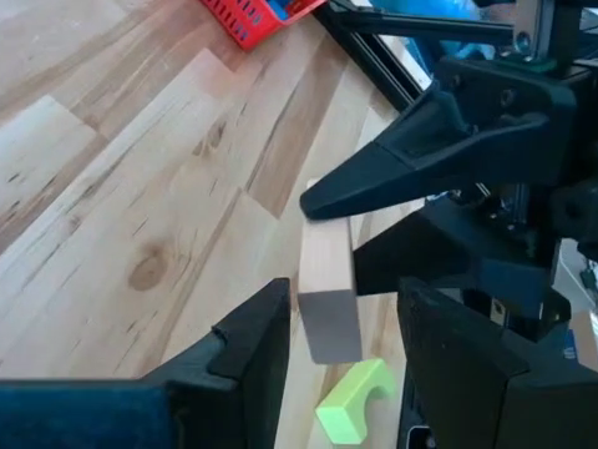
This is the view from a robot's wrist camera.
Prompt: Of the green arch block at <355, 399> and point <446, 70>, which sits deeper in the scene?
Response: The green arch block at <355, 399>.

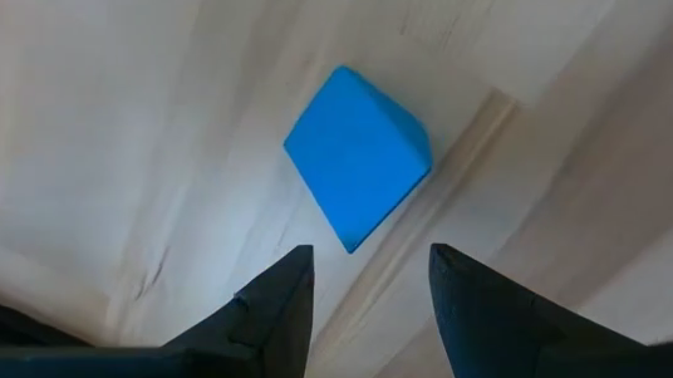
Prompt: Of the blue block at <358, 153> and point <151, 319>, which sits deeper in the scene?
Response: Point <151, 319>.

